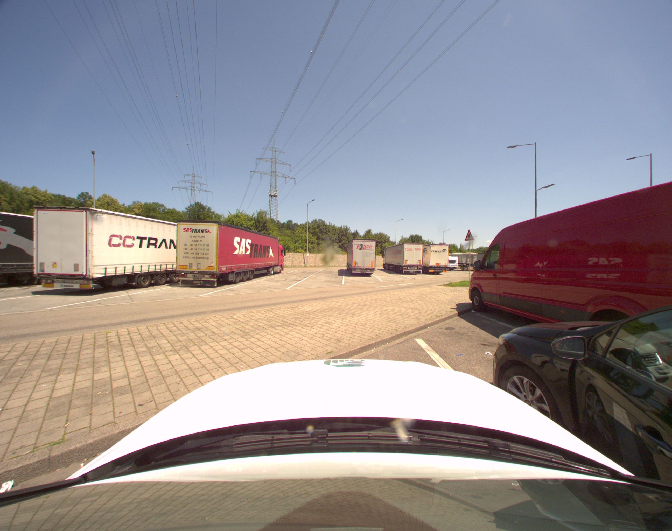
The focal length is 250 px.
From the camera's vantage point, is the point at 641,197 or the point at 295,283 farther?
the point at 295,283

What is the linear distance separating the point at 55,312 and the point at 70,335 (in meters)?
4.74

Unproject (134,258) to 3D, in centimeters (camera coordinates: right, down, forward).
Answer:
(-1134, -29, 1381)

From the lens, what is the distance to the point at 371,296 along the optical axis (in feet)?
34.2

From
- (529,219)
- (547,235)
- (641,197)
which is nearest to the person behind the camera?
(641,197)

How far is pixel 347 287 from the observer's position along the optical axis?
16.4 metres

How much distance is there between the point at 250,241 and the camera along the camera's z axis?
792 inches

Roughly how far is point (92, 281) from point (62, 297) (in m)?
1.20

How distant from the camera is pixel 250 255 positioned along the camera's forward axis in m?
20.2

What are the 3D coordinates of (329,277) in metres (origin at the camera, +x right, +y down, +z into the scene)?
(-1.21, 1.33, 26.01)

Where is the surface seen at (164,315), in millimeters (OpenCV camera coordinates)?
(-5227, 1494, 7455)

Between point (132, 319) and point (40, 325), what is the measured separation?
2028mm

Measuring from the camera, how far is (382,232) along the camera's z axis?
74.5m

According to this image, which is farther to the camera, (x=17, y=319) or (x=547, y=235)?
(x=17, y=319)

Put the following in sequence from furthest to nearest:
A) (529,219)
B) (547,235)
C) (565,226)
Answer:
(529,219)
(547,235)
(565,226)

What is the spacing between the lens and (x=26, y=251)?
14237 millimetres

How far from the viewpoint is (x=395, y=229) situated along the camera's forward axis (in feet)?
226

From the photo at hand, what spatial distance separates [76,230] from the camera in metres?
11.4

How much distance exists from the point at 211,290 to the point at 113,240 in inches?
200

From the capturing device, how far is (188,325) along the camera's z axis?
18.4ft

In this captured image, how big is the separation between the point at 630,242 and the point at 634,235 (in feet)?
0.32

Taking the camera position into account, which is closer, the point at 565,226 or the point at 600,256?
the point at 600,256

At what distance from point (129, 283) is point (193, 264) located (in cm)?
332
